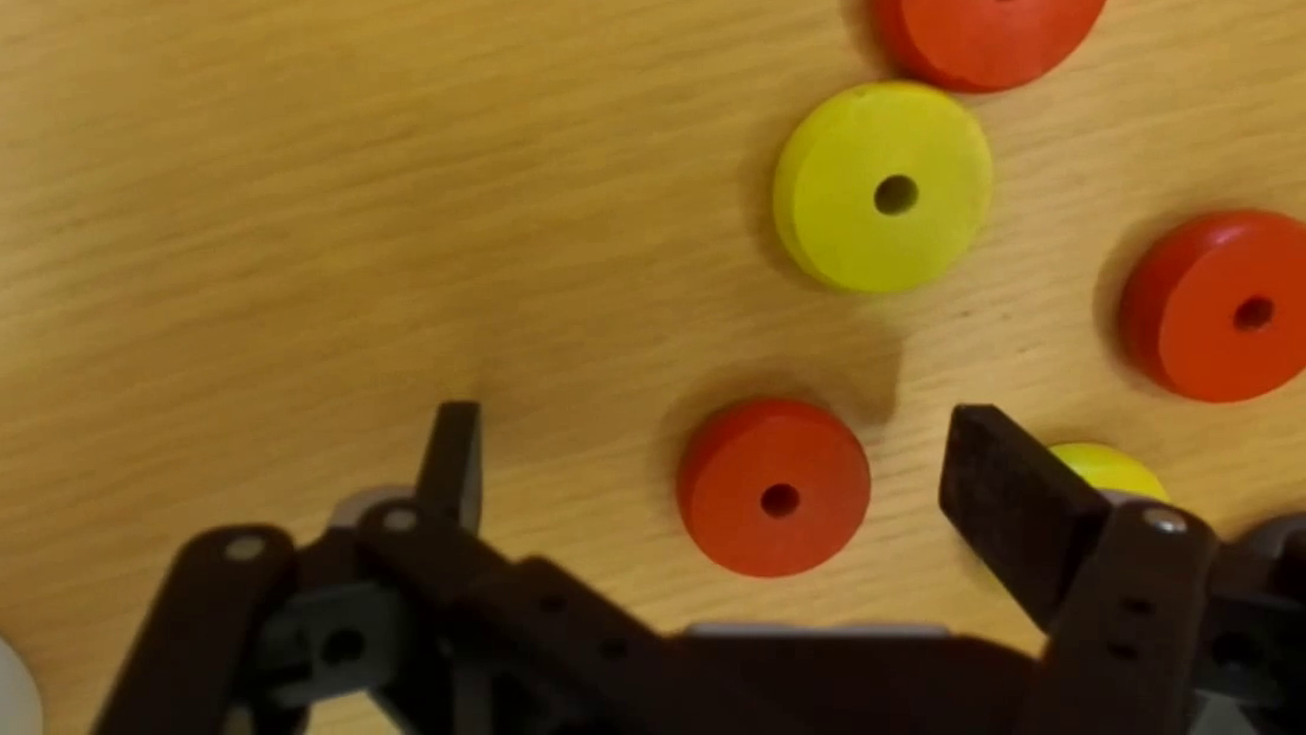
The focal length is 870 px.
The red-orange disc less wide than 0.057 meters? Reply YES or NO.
YES
